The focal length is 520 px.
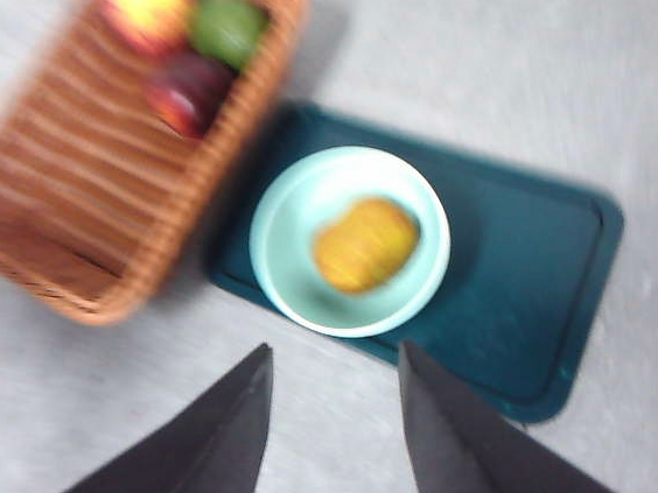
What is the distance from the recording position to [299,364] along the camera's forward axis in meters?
0.37

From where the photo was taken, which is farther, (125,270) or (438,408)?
(125,270)

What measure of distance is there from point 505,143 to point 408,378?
321 mm

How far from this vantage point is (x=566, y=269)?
34.6cm

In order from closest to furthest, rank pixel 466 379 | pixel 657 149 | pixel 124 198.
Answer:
pixel 466 379, pixel 657 149, pixel 124 198

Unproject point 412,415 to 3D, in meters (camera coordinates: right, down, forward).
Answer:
(0.017, 0.034, 0.107)

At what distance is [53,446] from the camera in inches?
15.26

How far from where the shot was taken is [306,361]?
14.52 inches

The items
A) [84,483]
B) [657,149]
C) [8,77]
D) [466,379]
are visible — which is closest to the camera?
[84,483]

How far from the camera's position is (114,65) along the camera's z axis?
0.46m

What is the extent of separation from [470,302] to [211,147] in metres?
0.21

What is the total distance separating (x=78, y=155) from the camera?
18.09 inches

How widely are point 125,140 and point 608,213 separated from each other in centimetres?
38.2

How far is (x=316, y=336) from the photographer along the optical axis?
1.226ft

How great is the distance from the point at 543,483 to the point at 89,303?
1.089 ft

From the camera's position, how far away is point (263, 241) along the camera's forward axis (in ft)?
1.11

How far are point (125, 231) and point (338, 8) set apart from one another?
26.5 centimetres

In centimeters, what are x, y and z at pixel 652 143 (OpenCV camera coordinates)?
(22.5, -7.2, 36.4)

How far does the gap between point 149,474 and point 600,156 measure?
1.242ft

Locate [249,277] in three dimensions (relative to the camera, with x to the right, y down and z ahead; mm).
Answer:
(-60, 24, 395)

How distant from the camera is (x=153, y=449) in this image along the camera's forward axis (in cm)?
7.9

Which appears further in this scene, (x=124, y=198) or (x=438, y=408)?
(x=124, y=198)

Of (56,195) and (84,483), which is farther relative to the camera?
(56,195)
